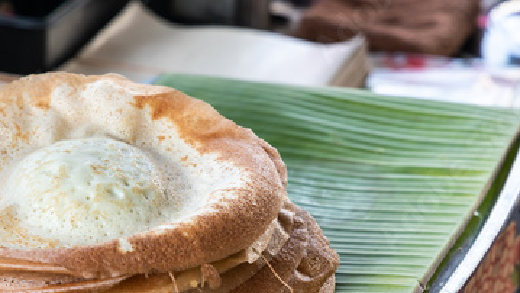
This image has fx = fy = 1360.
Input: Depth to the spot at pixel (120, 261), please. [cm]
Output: 53.7 centimetres
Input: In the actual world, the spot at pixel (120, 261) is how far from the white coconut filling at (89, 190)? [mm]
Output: 49 millimetres
